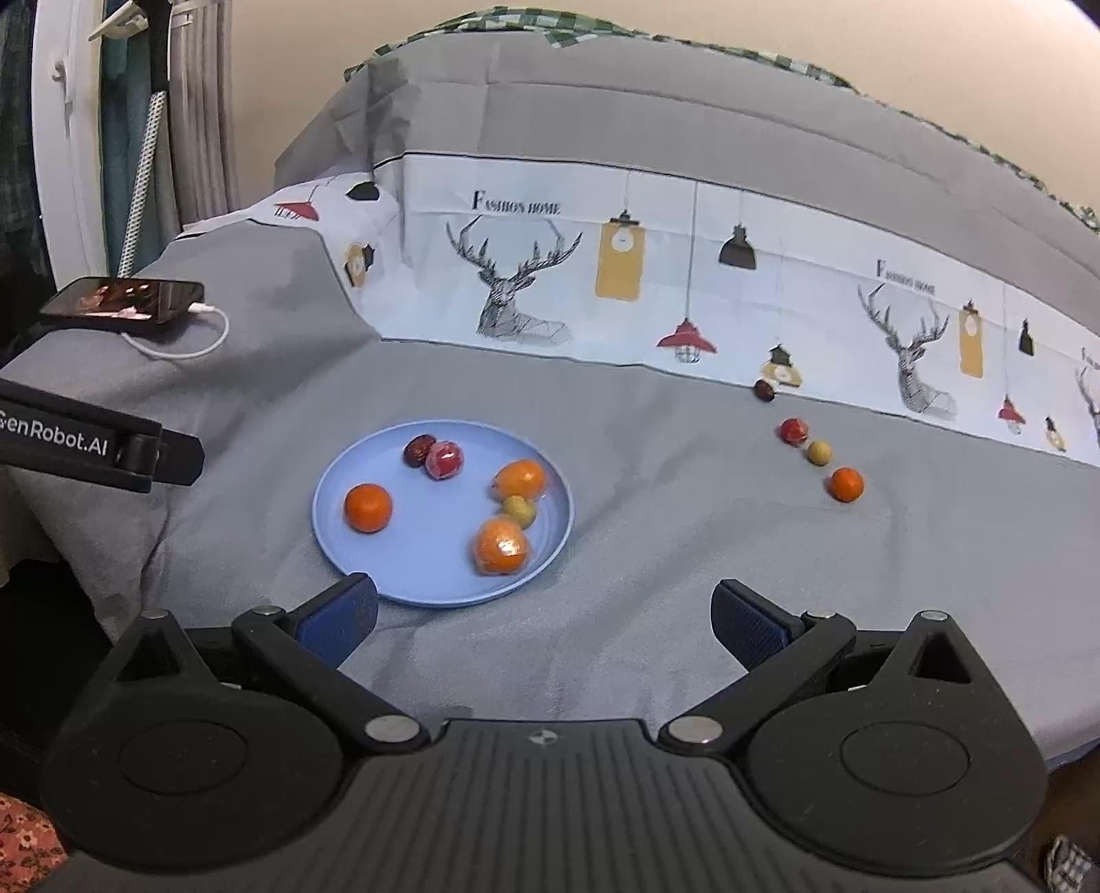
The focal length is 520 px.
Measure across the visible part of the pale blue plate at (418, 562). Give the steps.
Physical size ~ 20.3 cm
Edges: (312, 513), (573, 513)
Apparent size = 573 - 312 = 261 px
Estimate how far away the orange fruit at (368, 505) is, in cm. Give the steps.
Physical size ~ 3.7 cm
Edges: (368, 483), (368, 532)
Apparent size = 532 - 483 = 49 px
Depth = focal length * physical size / apparent size = 520 * 3.7 / 49 = 39.3 cm
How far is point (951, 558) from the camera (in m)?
0.40
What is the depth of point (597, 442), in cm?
50.8
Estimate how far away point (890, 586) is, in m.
0.38
